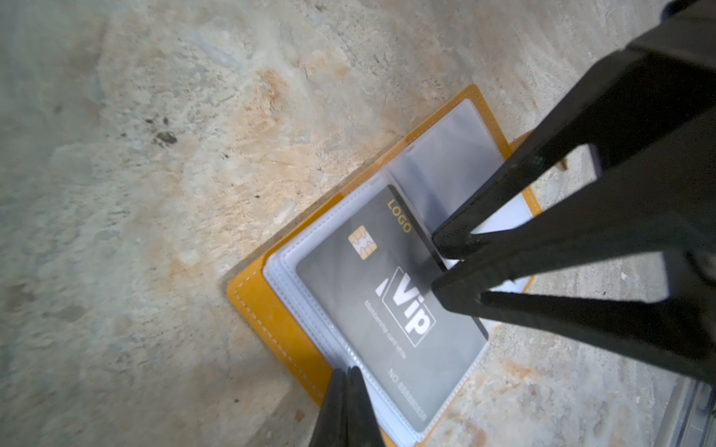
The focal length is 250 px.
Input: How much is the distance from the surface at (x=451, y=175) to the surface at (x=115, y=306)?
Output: About 5.7 in.
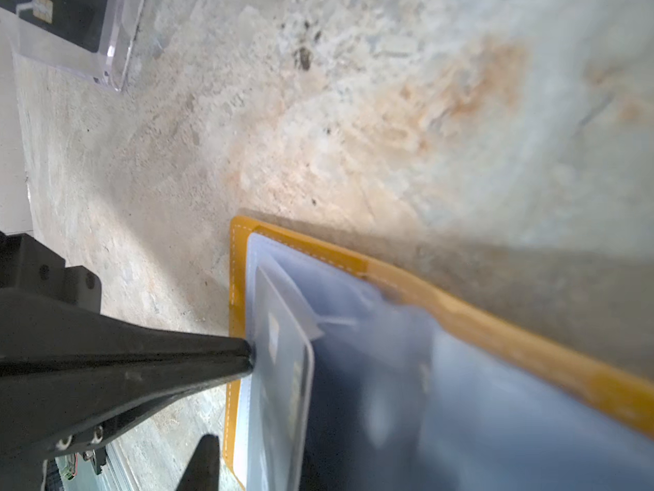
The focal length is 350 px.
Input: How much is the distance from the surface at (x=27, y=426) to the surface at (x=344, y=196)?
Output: About 3.9 in.
